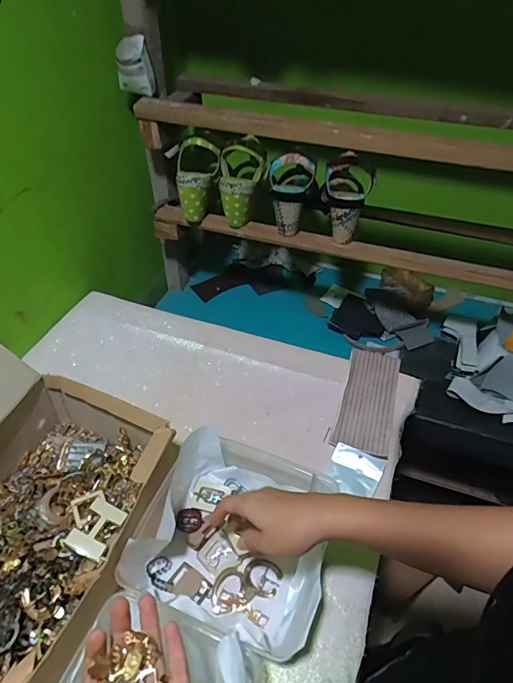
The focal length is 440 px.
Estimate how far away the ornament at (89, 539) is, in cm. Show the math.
Edge pixels: (113, 505), (78, 555)
Physical size: about 6.5 cm
Size in the image = sqrt((113 - 78)^2 + (555 - 505)^2) = 61 px
Distance = focal length * physical size / size in the image = 440 * 6.5 / 61 = 46.9 cm
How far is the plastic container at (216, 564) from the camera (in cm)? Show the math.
Edge pixels: (124, 548), (310, 633)
Physical size: about 23.5 cm
Size in the image = sqrt((310 - 124)^2 + (633 - 548)^2) = 205 px
Distance = focal length * physical size / size in the image = 440 * 23.5 / 205 = 50.4 cm
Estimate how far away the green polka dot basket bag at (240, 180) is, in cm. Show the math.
Edge pixels: (253, 149), (228, 224)
Physical size: about 14.3 cm
Size in the image = sqrt((253 - 228)^2 + (224 - 149)^2) = 79 px
Distance = focal length * physical size / size in the image = 440 * 14.3 / 79 = 79.6 cm
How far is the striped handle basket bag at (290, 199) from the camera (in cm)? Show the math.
Edge pixels: (304, 155), (279, 234)
Physical size: about 14.6 cm
Size in the image = sqrt((304 - 279)^2 + (234 - 155)^2) = 83 px
Distance = focal length * physical size / size in the image = 440 * 14.6 / 83 = 77.4 cm
